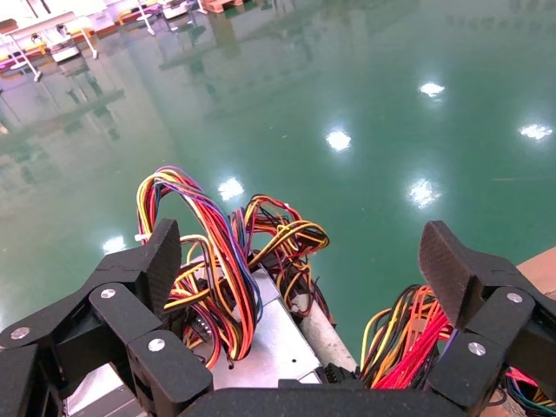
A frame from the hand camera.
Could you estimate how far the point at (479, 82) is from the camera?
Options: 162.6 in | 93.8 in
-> 93.8 in
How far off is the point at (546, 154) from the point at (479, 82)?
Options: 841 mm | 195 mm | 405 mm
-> 841 mm
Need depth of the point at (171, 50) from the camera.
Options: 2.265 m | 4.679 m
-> 4.679 m
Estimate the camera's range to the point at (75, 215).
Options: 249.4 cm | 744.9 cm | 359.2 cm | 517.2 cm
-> 249.4 cm
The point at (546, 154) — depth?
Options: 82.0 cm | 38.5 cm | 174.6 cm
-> 174.6 cm
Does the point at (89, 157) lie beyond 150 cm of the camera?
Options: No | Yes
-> Yes
